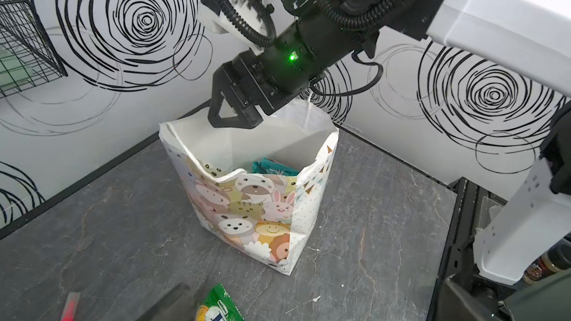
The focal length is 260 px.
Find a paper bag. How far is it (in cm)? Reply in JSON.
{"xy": [258, 211], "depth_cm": 37.0}
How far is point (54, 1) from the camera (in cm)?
42.5
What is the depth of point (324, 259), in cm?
52.5
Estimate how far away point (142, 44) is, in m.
0.57
